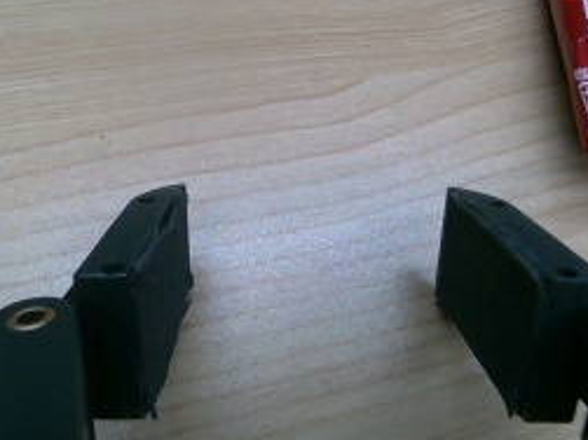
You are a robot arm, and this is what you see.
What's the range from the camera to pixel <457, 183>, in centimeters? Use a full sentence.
In this image, the depth of pixel <457, 183> is roughly 12.6 cm.
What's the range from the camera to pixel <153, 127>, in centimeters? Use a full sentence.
In this image, the depth of pixel <153, 127> is roughly 12.8 cm.
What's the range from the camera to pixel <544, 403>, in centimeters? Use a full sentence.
In this image, the depth of pixel <544, 403> is roughly 7.2 cm.
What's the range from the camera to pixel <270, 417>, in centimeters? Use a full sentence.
In this image, the depth of pixel <270, 417> is roughly 9.8 cm.
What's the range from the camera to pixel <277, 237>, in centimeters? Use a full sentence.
In this image, the depth of pixel <277, 237> is roughly 11.6 cm.
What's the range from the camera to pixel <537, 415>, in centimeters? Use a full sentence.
In this image, the depth of pixel <537, 415> is roughly 7.3 cm.
